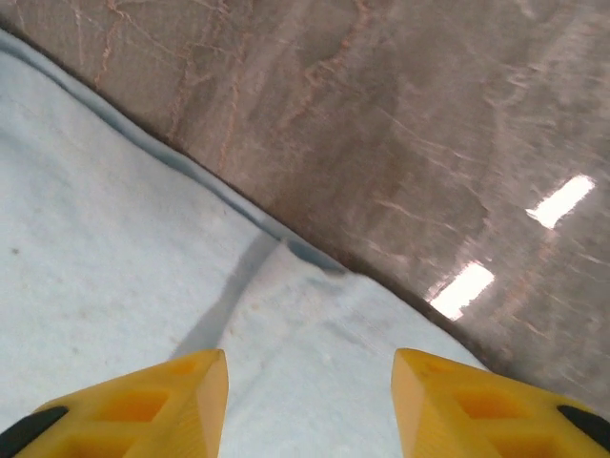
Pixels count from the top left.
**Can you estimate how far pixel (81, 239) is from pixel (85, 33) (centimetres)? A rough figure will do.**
~7 cm

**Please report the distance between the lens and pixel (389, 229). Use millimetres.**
~120 mm

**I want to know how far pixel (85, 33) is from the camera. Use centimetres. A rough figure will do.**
~11 cm

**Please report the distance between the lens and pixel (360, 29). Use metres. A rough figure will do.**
~0.10 m

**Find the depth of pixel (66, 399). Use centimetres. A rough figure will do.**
~7 cm

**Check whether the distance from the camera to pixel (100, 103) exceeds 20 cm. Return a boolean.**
false

